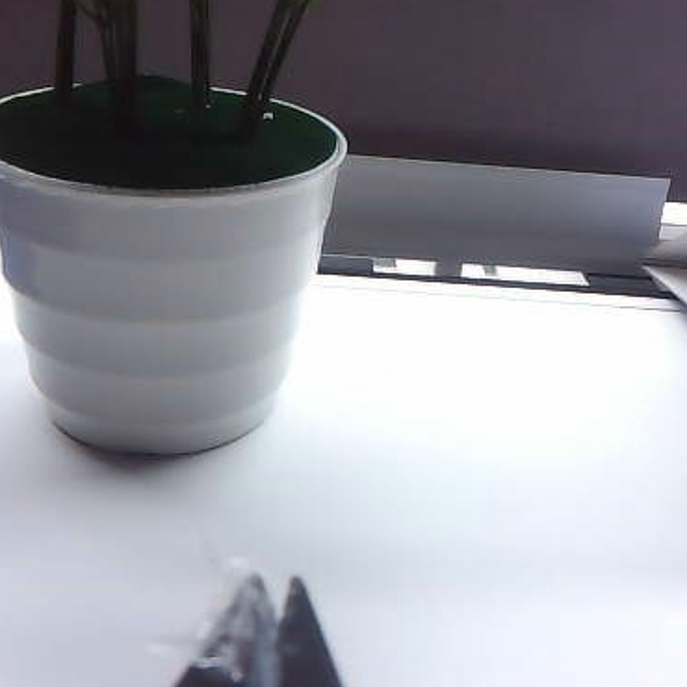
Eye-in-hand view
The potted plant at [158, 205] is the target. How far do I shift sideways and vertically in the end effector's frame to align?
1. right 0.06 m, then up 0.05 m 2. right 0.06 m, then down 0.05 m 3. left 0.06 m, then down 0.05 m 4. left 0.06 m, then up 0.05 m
3
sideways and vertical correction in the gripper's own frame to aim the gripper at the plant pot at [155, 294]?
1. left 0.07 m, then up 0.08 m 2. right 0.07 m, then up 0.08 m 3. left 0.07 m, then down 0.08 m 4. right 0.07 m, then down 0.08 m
3
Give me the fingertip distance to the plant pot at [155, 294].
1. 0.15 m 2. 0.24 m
2
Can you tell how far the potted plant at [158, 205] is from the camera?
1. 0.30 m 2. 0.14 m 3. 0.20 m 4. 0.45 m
1
